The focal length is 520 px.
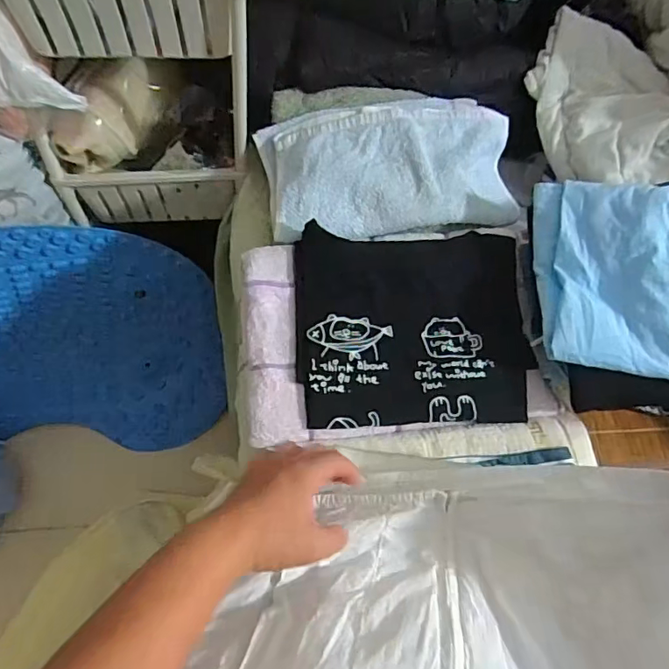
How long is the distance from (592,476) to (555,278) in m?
0.211

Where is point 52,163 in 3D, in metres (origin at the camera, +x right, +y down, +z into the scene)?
(-0.373, -0.227, 0.686)

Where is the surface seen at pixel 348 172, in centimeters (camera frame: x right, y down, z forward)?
(1.7, -19.5, 62.0)

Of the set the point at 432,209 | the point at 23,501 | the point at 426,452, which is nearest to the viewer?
the point at 426,452

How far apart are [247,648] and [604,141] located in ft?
2.230

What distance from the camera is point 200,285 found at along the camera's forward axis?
88.4cm

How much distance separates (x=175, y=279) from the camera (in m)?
0.864

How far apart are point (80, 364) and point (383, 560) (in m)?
0.707

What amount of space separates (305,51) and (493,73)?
0.258 metres

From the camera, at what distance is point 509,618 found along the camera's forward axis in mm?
395

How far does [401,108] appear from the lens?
65.8cm

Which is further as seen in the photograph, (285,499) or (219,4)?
(219,4)

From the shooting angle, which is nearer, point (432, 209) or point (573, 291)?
point (573, 291)

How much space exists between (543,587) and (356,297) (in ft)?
1.090

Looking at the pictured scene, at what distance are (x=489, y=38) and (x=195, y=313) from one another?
61.5 centimetres

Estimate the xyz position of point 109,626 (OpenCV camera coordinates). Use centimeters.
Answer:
(-12.1, 15.8, 27.9)

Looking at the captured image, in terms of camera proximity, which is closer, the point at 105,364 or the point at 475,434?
the point at 475,434

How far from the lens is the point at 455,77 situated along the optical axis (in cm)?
67.7

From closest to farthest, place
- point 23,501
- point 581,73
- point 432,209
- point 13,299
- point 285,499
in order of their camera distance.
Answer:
point 285,499
point 432,209
point 581,73
point 13,299
point 23,501

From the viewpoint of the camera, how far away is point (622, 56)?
68.6 cm

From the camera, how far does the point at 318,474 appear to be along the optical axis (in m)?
0.408

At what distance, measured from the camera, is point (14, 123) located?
0.621m

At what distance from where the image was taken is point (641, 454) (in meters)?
0.592
